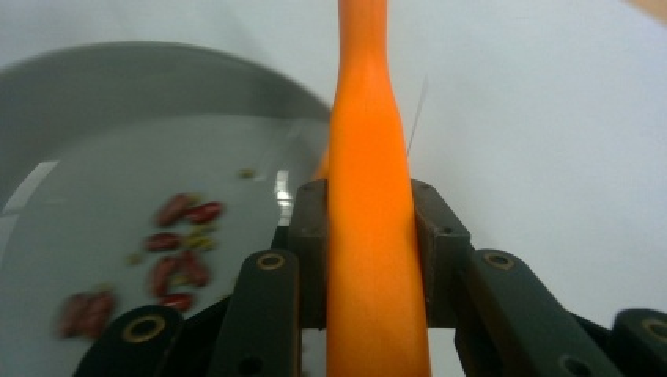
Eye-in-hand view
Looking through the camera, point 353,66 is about 117 millimeters away.
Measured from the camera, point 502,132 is 184 millimeters away.
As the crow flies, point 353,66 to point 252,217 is 81 millimeters.
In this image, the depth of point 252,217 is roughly 158 millimeters.
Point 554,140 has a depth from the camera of 183 millimeters.
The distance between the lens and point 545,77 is 203 millimeters.
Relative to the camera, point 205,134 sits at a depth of 177 millimeters.
